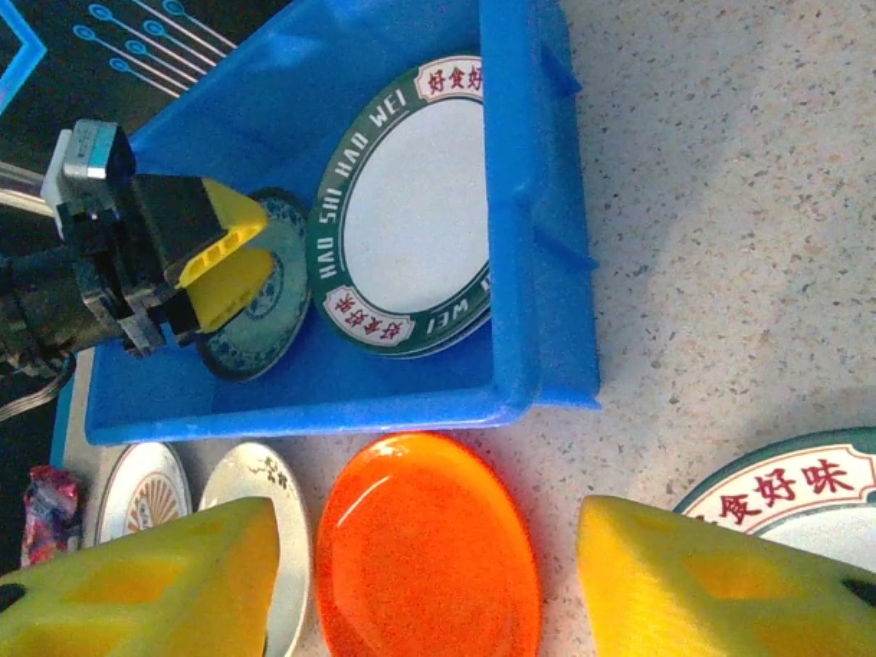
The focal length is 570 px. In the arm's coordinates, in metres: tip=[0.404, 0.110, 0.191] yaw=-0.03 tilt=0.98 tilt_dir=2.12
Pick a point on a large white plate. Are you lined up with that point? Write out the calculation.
Large white plate: at (251, 470)
Where the gripper would land if it went straight down: (696, 504)
Offset right in the image ≈ -0.306 m
Offset up in the image ≈ 0.024 m
Image right, in the arm's axes = (cos(yaw), sin(yaw)) = (cos(-0.03), sin(-0.03)) = (1.000, -0.030)
Image up, in the arm's axes = (-sin(yaw), cos(yaw)) = (0.030, 1.000)
Move = offset right × image right + offset up × image up = -0.306 × (1.000, -0.030) + 0.024 × (0.030, 1.000) = (-0.305, 0.033) m
Goal = tip + move = (0.404, 0.110) + (-0.305, 0.033) = (0.099, 0.143) m
Length of the move = √((-0.305)² + 0.033²) = 0.307 m
Lined up (within 0.02 m)? 0.307 ≥ 0.02, so no
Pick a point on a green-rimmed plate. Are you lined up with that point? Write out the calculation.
Green-rimmed plate: at (397, 243)
Where the gripper would land if it went straight down: (696, 504)
Offset right in the image ≈ -0.150 m
Offset up in the image ≈ 0.154 m
Image right, in the arm's axes = (cos(yaw), sin(yaw)) = (cos(-0.03), sin(-0.03)) = (1.000, -0.030)
Image up, in the arm's axes = (-sin(yaw), cos(yaw)) = (0.030, 1.000)
Move = offset right × image right + offset up × image up = -0.150 × (1.000, -0.030) + 0.154 × (0.030, 1.000) = (-0.145, 0.159) m
Goal = tip + move = (0.404, 0.110) + (-0.145, 0.159) = (0.259, 0.269) m
Length of the move = √((-0.145)² + 0.159²) = 0.215 m
Lined up (within 0.02 m)? 0.215 ≥ 0.02, so no
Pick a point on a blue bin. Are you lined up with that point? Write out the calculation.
Blue bin: at (263, 121)
Where the gripper would land if it went straight down: (696, 504)
Offset right in the image ≈ -0.244 m
Offset up in the image ≈ 0.266 m
Image right, in the arm's axes = (cos(yaw), sin(yaw)) = (cos(-0.03), sin(-0.03)) = (1.000, -0.030)
Image up, in the arm's axes = (-sin(yaw), cos(yaw)) = (0.030, 1.000)
Move = offset right × image right + offset up × image up = -0.244 × (1.000, -0.030) + 0.266 × (0.030, 1.000) = (-0.236, 0.273) m
Goal = tip + move = (0.404, 0.110) + (-0.236, 0.273) = (0.168, 0.383) m
Length of the move = √((-0.236)² + 0.273²) = 0.361 m
Lined up (within 0.02 m)? 0.361 ≥ 0.02, so no
